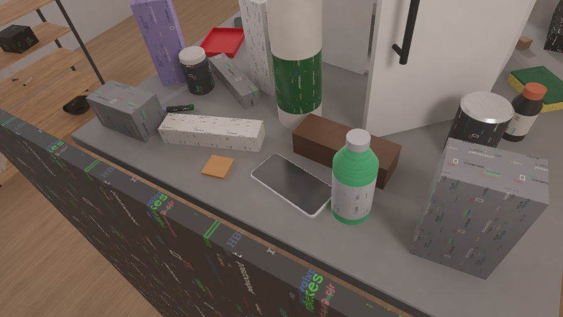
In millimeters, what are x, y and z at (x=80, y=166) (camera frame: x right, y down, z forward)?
(-232, 10, 398)

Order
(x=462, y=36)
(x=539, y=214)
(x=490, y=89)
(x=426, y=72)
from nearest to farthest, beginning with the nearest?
(x=539, y=214) → (x=462, y=36) → (x=426, y=72) → (x=490, y=89)

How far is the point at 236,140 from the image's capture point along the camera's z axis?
63.7cm

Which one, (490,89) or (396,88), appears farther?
(490,89)

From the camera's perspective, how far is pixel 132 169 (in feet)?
2.18

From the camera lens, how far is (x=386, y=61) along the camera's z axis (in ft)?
1.72

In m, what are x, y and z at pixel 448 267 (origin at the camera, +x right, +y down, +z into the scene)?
(0.228, 0.148, 0.470)

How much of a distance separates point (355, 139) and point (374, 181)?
0.249 feet

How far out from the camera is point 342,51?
776 millimetres

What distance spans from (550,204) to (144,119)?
70.1cm

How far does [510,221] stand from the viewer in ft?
1.19

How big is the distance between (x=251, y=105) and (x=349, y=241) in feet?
1.20

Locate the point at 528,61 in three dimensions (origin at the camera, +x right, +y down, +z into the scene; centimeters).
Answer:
(55.0, -21.6, 76.8)

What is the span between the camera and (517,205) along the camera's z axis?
34.5 centimetres

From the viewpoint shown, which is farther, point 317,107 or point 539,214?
point 317,107

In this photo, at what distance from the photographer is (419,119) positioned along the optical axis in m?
0.64

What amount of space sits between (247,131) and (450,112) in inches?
14.96

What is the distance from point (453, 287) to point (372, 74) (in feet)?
1.05

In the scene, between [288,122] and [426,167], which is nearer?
[426,167]

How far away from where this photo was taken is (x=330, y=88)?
0.76 metres

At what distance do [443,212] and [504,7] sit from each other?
33.5 centimetres

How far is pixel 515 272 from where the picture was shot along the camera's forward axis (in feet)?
1.50

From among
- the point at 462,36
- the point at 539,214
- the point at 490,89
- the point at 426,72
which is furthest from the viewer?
the point at 490,89
